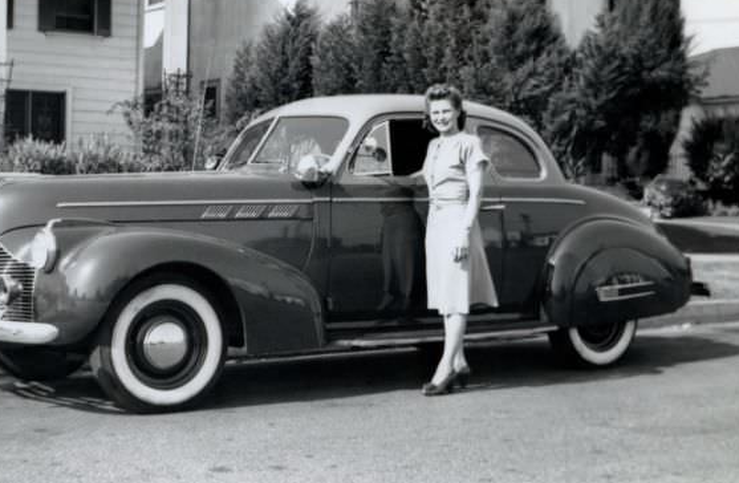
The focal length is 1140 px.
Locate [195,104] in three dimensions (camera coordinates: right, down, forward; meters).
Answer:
(-2.46, -1.94, 15.98)

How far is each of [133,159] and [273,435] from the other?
24.5ft

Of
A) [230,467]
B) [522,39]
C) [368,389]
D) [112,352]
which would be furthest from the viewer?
[522,39]

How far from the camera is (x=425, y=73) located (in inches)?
657

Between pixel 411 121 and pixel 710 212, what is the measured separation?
2275cm

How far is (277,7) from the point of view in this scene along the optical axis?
2306 centimetres

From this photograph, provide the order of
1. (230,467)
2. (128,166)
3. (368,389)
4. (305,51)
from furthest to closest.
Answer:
(305,51), (128,166), (368,389), (230,467)

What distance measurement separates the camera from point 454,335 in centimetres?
713

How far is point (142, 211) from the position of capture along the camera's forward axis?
6.67 meters

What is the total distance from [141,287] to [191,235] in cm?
45

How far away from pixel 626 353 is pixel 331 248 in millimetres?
3124

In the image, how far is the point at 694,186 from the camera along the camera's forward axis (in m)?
29.3

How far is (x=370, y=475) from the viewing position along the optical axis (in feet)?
17.0

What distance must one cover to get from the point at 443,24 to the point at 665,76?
6.47 metres

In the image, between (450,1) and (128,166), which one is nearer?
(128,166)

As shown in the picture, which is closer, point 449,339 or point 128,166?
point 449,339

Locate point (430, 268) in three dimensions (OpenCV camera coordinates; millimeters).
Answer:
(386, 173, 7230)

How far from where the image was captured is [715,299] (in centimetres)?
1258

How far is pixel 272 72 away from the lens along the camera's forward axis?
20437 mm

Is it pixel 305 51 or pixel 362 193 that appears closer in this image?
pixel 362 193

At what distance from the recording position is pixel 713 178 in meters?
29.8

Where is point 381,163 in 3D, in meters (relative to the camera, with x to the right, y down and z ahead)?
(0.08, -0.51, 7.45)

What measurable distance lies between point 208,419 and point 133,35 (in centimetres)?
1658
